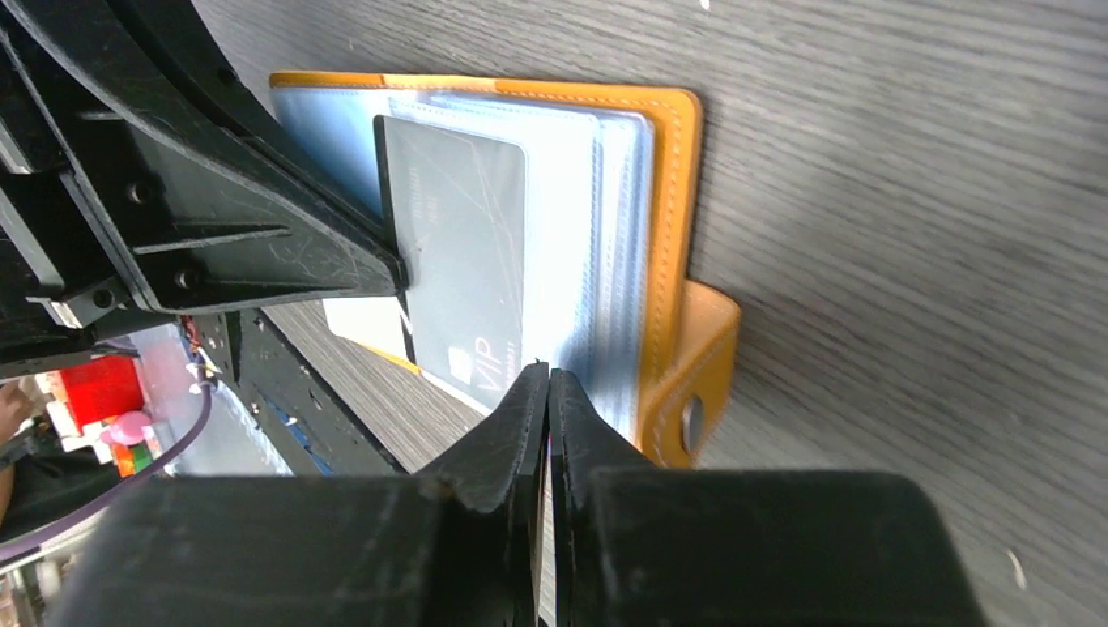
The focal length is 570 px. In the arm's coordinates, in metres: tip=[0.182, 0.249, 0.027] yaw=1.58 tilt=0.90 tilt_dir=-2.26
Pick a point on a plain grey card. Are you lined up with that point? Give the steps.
Plain grey card: at (451, 173)
Spot straight below the gripper: (586, 360)
Offset right in the image ≈ -0.036 m
Offset up in the image ≈ 0.050 m
Image right, in the arm's axes = (cos(yaw), sin(yaw)) = (cos(1.58), sin(1.58)) = (-0.009, 1.000)
Image up, in the arm's axes = (-sin(yaw), cos(yaw)) = (-1.000, -0.009)
Move = offset right × image right + offset up × image up = -0.036 × (-0.009, 1.000) + 0.050 × (-1.000, -0.009) = (-0.050, -0.036) m
Target = tip + move = (0.182, 0.249) + (-0.050, -0.036) = (0.132, 0.213) m
Distance to move = √((-0.050)² + (-0.036)²) = 0.062 m
Lined up (within 0.02 m)? 0.062 ≥ 0.02, so no
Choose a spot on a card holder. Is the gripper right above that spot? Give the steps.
Card holder: at (690, 336)
Spot straight below the gripper: (586, 360)
Offset right in the image ≈ 0.034 m
Offset up in the image ≈ 0.019 m
Image right, in the arm's axes = (cos(yaw), sin(yaw)) = (cos(1.58), sin(1.58)) = (-0.009, 1.000)
Image up, in the arm's axes = (-sin(yaw), cos(yaw)) = (-1.000, -0.009)
Move = offset right × image right + offset up × image up = 0.034 × (-0.009, 1.000) + 0.019 × (-1.000, -0.009) = (-0.019, 0.034) m
Target = tip + move = (0.182, 0.249) + (-0.019, 0.034) = (0.163, 0.283) m
Distance to move = √((-0.019)² + 0.034²) = 0.039 m
Lined up (within 0.02 m)? 0.039 ≥ 0.02, so no
